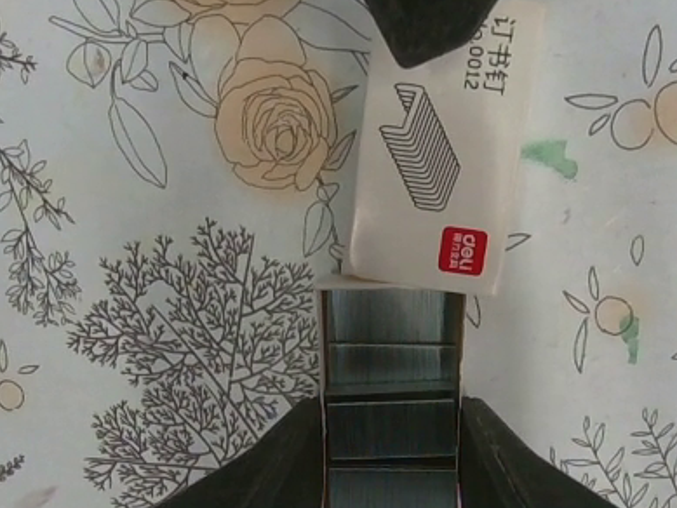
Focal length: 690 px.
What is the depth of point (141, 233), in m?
0.150
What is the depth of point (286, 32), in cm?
13.9
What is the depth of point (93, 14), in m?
0.141
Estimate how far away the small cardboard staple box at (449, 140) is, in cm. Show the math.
Real size ≈ 3.0 cm
Edges: (360, 128), (519, 150)
Size in the image = √((519 − 360)² + (150 − 128)²) = 161 px
Distance = focal length × real size ÷ size in the image = 690 × 3.0 ÷ 161 = 12.9 cm
